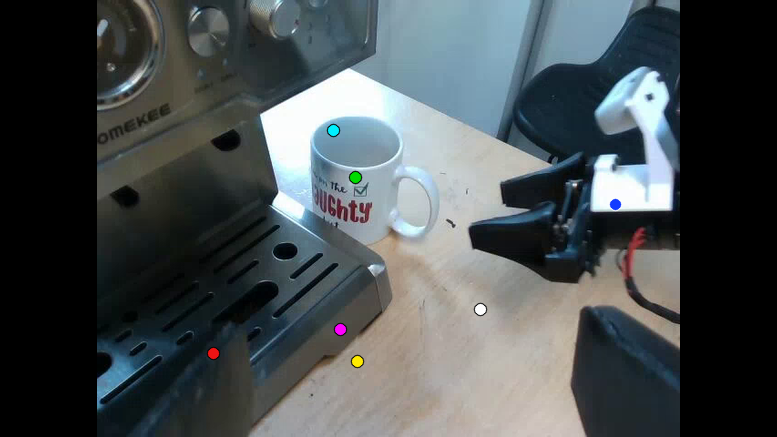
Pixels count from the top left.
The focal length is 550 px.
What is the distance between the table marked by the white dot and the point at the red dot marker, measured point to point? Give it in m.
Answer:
0.396 m
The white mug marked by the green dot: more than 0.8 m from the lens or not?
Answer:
nope
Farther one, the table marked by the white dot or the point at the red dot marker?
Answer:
the table marked by the white dot
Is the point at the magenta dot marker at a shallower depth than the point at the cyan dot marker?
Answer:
yep
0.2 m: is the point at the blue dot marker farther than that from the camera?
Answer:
yep
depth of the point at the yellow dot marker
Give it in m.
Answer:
0.430 m
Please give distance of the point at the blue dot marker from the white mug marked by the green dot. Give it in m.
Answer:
0.200 m
